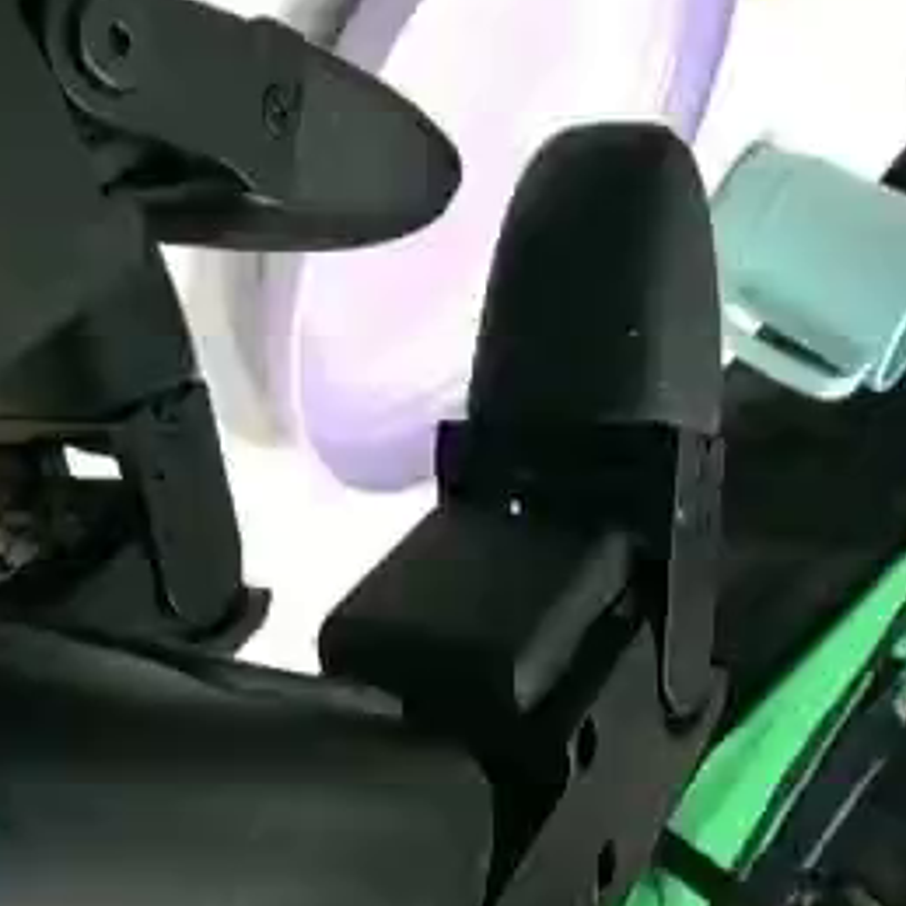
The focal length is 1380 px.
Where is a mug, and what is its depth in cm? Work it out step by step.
Pixel: (837, 271)
Edge pixels: (778, 379), (863, 179)
Apparent size = √((863 - 778)² + (379 - 179)²) = 217 px
Physical size ≈ 8.8 cm
Depth = focal length × physical size / apparent size = 1380 × 8.8 / 217 = 56.0 cm
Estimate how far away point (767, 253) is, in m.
0.555
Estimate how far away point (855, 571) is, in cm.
101.5
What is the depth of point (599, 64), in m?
0.396
